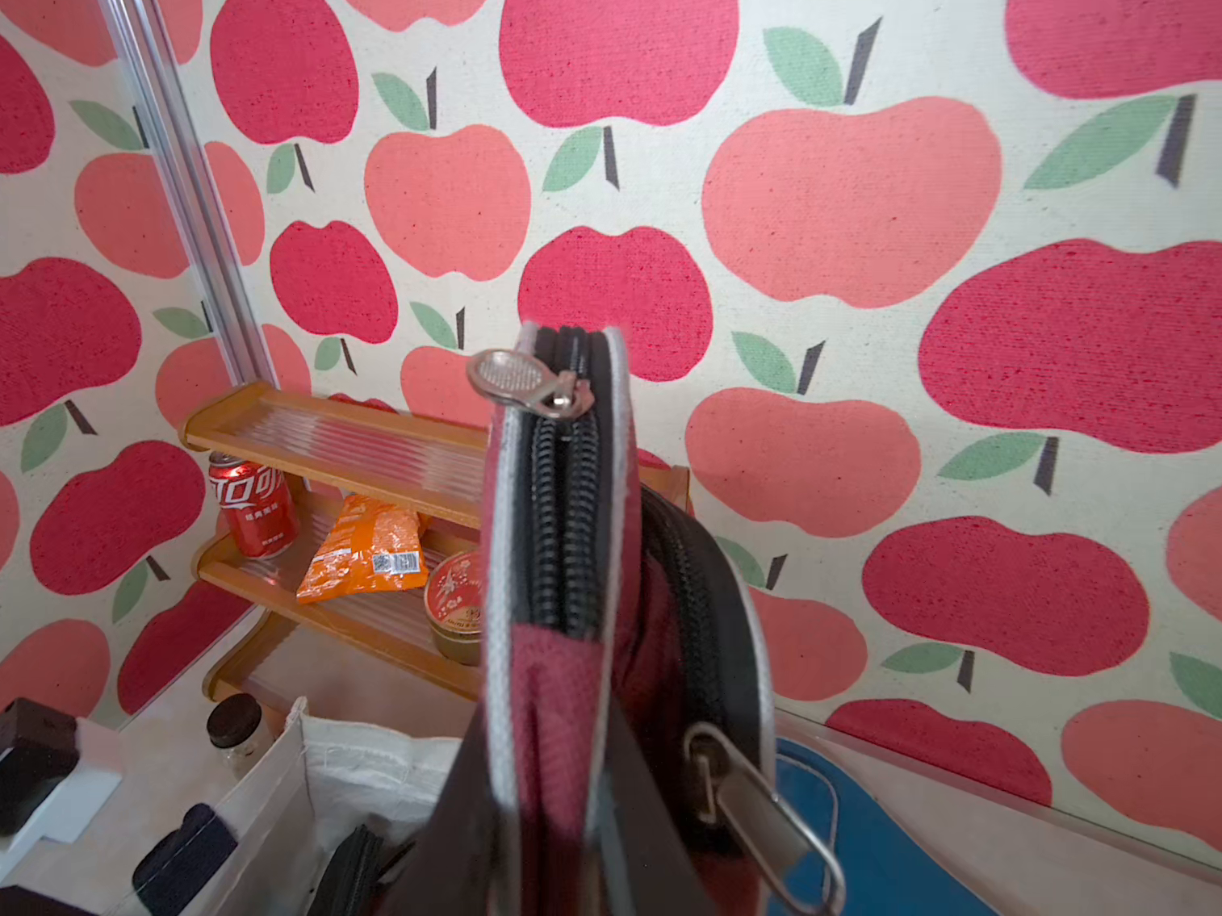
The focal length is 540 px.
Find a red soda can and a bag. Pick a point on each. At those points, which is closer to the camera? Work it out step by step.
Red soda can: pixel (253, 497), depth ≈ 56.8 cm
Bag: pixel (608, 803), depth ≈ 6.8 cm
Compare the depths: 6.8 < 56.8
Closer: bag
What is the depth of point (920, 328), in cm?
40.2
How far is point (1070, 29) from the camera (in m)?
0.31
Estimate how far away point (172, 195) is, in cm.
63.6
